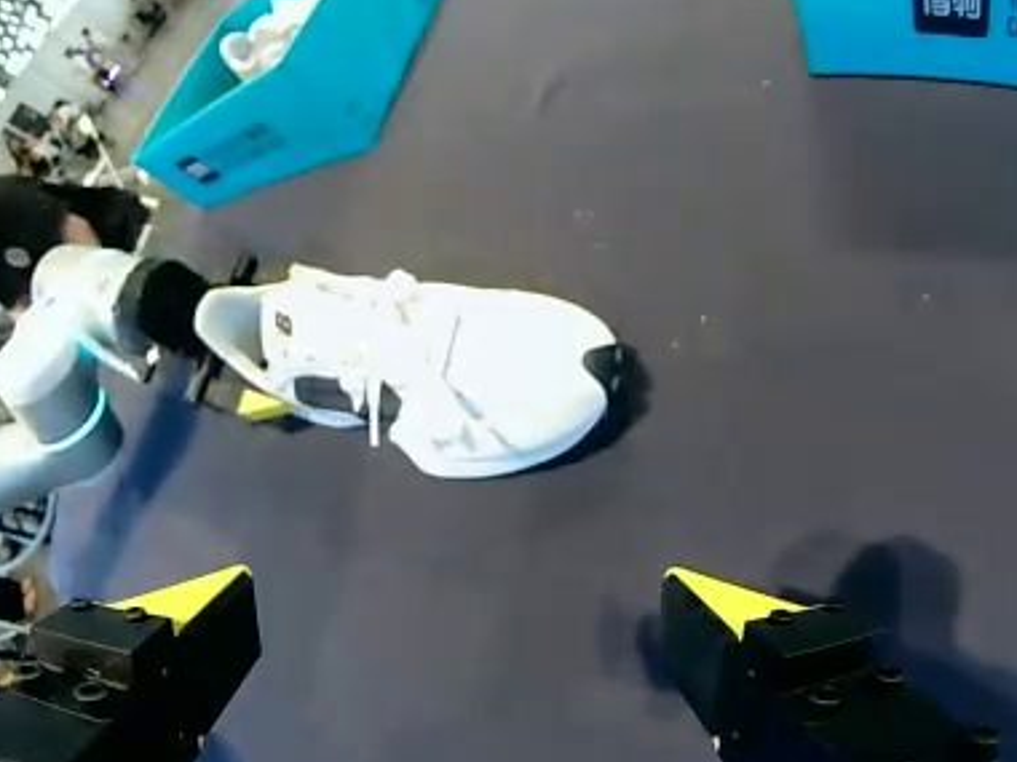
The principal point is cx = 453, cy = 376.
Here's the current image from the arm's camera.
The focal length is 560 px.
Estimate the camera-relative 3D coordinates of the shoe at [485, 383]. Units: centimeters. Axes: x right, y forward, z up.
(1.3, 28.1, -0.5)

